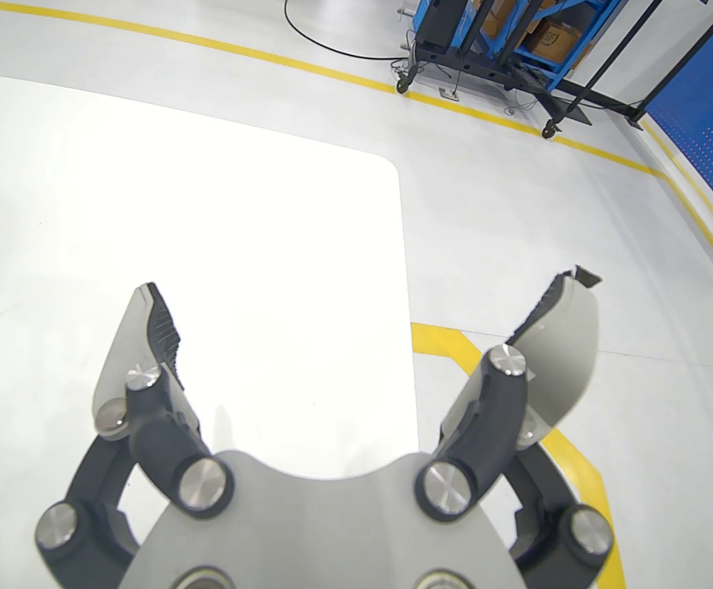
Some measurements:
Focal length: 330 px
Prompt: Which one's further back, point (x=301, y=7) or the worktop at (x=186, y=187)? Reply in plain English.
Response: Point (x=301, y=7) is further.

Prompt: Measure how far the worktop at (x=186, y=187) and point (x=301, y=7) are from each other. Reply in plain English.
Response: Roughly 8.2 ft.

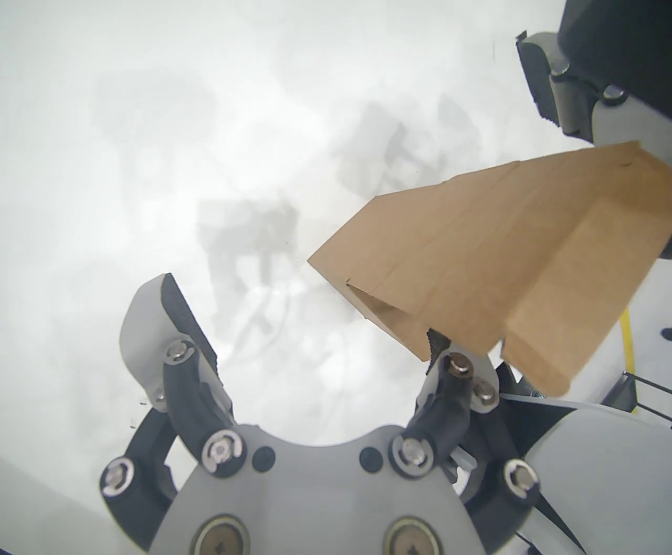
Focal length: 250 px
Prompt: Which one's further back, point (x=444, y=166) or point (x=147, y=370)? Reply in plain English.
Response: Point (x=444, y=166) is further.

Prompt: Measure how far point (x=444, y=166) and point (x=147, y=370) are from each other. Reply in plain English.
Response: Roughly 0.8 ft.

